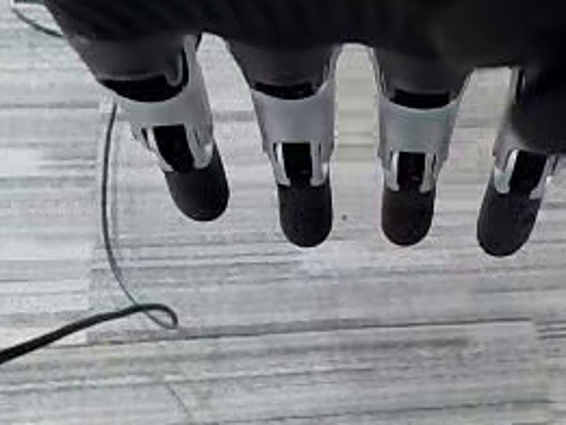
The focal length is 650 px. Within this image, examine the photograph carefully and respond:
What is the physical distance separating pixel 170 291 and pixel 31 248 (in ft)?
0.500

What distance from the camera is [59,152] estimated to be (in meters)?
0.825

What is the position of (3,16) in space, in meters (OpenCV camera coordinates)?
(-0.327, -0.229, 0.951)

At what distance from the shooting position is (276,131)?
0.143 meters

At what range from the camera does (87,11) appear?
88 mm

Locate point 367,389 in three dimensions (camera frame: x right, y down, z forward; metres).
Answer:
(0.081, 0.173, 0.631)

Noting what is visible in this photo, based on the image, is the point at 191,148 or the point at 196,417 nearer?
the point at 191,148

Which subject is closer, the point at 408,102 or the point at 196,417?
the point at 408,102

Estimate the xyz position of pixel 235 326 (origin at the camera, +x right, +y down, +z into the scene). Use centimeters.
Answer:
(-4.8, 11.6, 68.6)

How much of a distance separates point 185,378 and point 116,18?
60.8 cm

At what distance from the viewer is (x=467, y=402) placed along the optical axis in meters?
0.612

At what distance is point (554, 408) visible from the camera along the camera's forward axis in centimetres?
59.8

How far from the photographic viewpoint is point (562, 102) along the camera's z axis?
0.065 m

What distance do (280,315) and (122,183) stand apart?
0.240m

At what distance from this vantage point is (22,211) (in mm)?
785

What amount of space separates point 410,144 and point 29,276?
0.662 meters

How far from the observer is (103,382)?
2.194 ft

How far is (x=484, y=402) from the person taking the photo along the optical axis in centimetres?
61.0

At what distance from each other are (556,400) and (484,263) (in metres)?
0.171

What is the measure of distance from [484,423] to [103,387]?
37.3 cm
